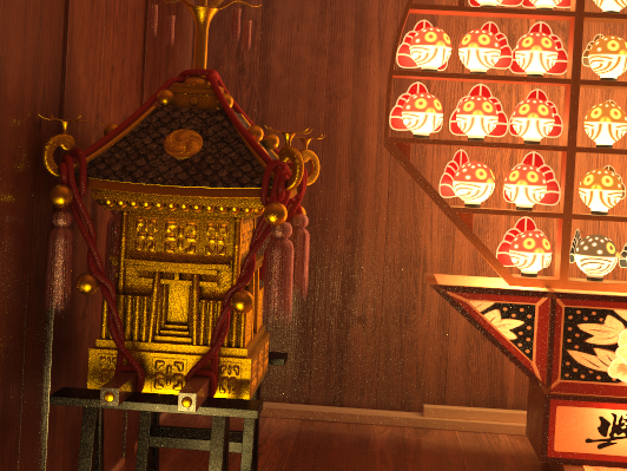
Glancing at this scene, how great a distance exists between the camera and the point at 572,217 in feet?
11.2

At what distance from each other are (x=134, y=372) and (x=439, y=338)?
1919 mm

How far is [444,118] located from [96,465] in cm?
216

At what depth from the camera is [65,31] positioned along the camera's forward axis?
2.47 meters

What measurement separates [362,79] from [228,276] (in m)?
1.77

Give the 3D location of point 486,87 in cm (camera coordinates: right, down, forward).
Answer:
(59, -50, 352)

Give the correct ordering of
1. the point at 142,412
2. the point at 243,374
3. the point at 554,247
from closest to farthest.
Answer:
the point at 243,374 → the point at 142,412 → the point at 554,247

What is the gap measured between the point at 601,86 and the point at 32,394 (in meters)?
2.06

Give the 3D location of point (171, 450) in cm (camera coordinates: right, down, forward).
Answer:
(-47, 72, 353)

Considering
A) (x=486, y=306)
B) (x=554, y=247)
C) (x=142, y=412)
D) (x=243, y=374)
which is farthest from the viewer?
(x=554, y=247)

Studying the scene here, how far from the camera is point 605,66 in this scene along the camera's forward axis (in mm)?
3368

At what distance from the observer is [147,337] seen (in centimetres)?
246

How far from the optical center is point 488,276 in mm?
3661

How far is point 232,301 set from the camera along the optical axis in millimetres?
2341

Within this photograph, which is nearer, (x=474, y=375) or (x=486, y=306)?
(x=486, y=306)

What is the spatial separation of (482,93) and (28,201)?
1.75 metres

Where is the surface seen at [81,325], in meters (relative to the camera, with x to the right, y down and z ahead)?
(-0.62, 0.24, 2.80)

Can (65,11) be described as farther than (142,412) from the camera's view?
No

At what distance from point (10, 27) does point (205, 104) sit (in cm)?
55

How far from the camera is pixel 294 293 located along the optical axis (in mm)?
2819

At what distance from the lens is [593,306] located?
3.30 m

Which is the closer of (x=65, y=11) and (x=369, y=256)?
(x=65, y=11)

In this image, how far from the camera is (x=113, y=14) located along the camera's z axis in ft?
9.52
